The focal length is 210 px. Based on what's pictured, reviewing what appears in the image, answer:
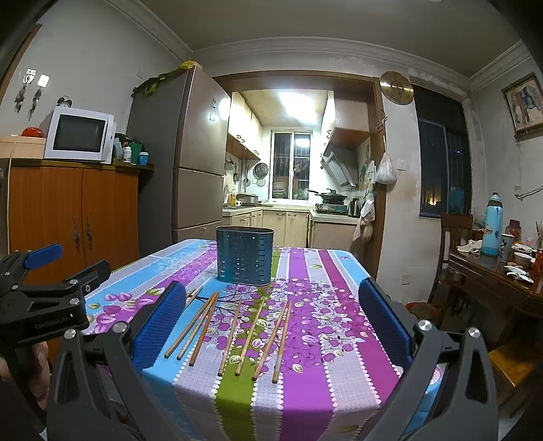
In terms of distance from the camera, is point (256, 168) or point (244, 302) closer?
point (244, 302)

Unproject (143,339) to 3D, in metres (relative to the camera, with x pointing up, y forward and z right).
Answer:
(-0.049, 0.067, -0.055)

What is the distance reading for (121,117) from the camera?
108.3cm

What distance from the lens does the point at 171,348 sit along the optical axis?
0.808 ft

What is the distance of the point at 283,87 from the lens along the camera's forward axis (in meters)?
1.725

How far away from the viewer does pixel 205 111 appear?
1186 mm

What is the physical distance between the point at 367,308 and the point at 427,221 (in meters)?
1.895

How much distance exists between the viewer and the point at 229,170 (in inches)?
128.28

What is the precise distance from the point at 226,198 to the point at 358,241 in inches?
82.12

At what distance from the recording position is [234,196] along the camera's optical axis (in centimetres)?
329.5

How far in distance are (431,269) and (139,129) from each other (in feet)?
8.768

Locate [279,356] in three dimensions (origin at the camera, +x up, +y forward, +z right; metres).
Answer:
(-0.193, 0.262, 0.010)

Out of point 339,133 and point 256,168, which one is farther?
point 256,168

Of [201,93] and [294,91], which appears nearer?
[201,93]

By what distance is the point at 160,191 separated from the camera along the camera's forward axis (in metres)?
1.096

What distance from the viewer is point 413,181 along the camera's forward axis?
1448mm

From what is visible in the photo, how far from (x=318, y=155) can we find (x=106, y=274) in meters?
3.895

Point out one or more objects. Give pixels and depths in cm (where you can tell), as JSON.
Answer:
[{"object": "striped floral cloth", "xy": [339, 305], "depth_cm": 41.9}, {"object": "dark side table", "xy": [502, 281]}, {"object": "empty blue perforated utensil holder", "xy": [244, 255], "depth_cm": 50.8}, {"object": "blue thermos", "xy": [492, 225]}]
